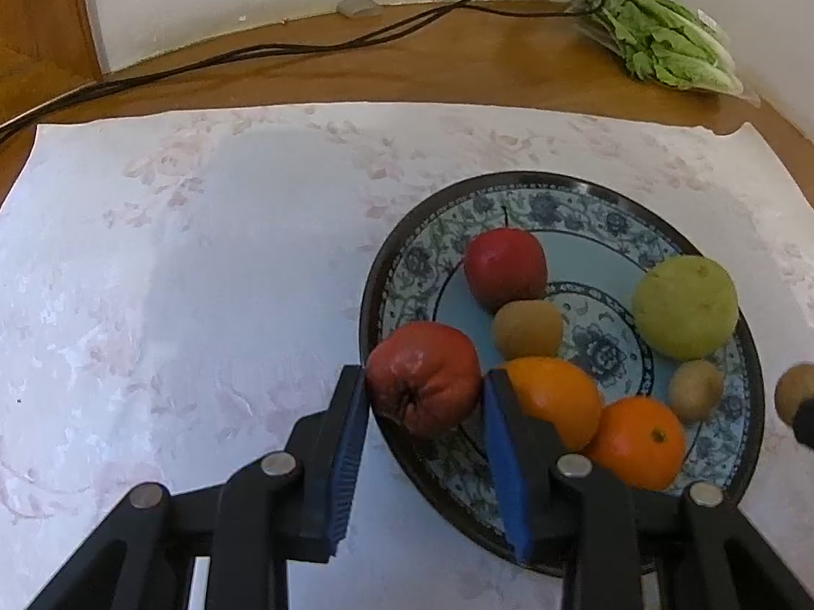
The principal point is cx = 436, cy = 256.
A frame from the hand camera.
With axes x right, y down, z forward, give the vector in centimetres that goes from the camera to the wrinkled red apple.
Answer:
(0.1, 2.7, 11.0)
